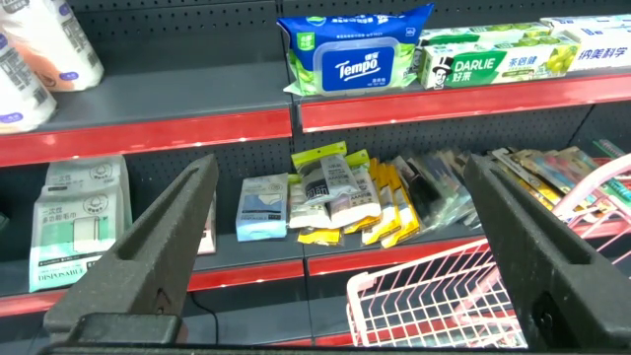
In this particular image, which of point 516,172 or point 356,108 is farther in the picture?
point 516,172

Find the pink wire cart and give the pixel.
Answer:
(424, 296)

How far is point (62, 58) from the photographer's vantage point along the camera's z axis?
463 millimetres

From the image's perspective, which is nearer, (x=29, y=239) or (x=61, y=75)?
(x=61, y=75)

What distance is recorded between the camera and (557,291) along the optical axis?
0.259 ft

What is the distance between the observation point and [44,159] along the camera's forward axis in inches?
17.76

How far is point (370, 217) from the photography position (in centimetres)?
75.5

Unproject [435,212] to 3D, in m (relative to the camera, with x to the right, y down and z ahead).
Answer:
(0.291, 0.075, 0.767)

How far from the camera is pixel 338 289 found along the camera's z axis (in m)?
1.068

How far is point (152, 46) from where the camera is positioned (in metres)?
0.611

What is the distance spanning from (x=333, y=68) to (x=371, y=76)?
5.3cm

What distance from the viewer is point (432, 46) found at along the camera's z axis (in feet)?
1.476

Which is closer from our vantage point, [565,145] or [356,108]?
[356,108]

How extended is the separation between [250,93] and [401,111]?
22.1 centimetres

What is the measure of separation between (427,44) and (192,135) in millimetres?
363

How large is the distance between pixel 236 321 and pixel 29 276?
1.804 feet

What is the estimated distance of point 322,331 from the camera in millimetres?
1002

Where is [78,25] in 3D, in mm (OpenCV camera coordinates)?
(-336, -225, 466)
